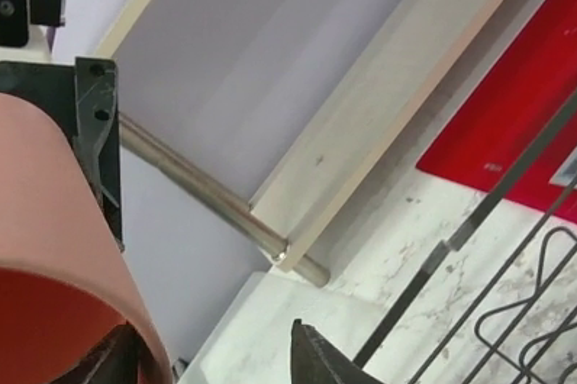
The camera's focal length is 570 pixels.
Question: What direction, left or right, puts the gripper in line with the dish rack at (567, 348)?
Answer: right

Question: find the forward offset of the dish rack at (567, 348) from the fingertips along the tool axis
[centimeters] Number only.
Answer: 11.6

